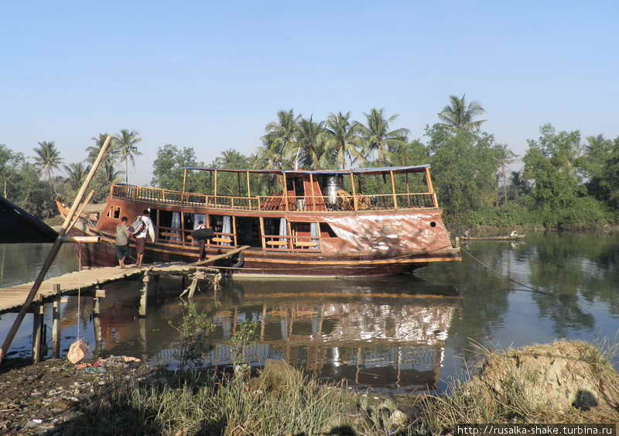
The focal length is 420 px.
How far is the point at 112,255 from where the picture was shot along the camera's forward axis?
1775 cm

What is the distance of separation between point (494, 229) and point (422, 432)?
37.7 m

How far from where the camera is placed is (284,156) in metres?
31.1

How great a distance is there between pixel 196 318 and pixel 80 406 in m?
2.24

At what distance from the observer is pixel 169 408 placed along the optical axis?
17.8 feet

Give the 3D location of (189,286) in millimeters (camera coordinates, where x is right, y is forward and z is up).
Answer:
(-4765, 16797, -2697)

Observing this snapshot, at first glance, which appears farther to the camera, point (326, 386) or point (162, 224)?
point (162, 224)

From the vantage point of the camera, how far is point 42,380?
6.79 metres

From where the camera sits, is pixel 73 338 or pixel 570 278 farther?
pixel 570 278

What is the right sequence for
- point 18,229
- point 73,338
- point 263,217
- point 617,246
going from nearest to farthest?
point 18,229 < point 73,338 < point 263,217 < point 617,246

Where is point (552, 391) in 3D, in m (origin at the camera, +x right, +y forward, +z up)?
(3.06, 5.35, -2.19)

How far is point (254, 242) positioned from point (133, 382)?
555 inches

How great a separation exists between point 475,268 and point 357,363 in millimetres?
14812

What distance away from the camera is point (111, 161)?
47.7 meters

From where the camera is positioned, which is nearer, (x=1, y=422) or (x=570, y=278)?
(x=1, y=422)

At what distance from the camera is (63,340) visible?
34.2 feet

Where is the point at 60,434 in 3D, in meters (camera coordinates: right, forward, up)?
(-2.89, 4.92, -2.51)

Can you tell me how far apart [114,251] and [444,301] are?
13056 millimetres

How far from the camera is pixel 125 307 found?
13.8m

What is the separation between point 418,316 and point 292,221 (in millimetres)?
6901

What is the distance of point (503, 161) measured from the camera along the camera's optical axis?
190ft

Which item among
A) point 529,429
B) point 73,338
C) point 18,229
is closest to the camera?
point 529,429

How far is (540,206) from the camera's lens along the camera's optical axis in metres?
42.9
